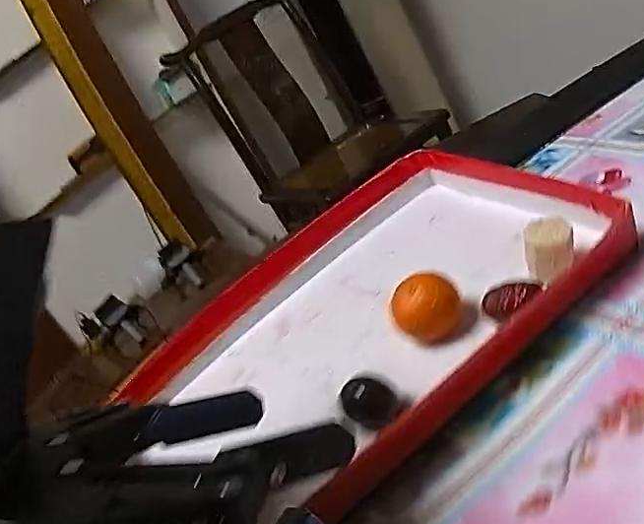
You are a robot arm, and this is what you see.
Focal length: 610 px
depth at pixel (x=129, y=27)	1.936 meters
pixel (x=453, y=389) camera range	0.248 meters
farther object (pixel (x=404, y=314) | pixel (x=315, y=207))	pixel (x=315, y=207)
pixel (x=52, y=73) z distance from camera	1.886 meters
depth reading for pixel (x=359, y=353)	0.337 meters
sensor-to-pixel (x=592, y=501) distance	0.193 meters
